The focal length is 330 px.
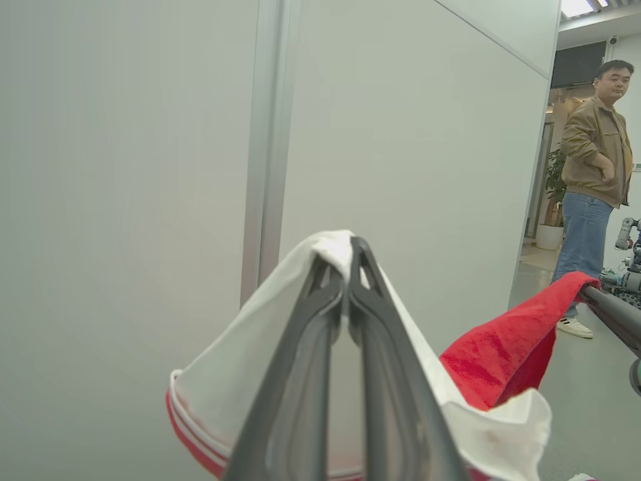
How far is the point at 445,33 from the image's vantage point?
0.697 metres

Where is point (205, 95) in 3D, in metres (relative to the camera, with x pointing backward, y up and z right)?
(-0.460, 0.207, -0.164)

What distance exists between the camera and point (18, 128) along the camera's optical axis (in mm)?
353

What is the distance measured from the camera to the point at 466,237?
2.890ft

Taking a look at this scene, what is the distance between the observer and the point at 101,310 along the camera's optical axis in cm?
43.9

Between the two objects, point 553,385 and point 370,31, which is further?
point 553,385

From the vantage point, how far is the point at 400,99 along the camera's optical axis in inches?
26.18

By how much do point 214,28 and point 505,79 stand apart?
0.774 m

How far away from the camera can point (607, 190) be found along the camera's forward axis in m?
2.045

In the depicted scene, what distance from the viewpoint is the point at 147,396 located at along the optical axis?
49.2 cm

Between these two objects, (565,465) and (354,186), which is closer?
(354,186)

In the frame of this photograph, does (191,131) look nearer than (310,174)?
Yes

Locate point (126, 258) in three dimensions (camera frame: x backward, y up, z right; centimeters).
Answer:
(-44.4, -2.4, -26.3)

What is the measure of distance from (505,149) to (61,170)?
39.73 inches

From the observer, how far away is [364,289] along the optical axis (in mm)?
83

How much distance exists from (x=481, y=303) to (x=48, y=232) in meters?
1.037

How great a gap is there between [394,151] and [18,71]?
23.56 inches
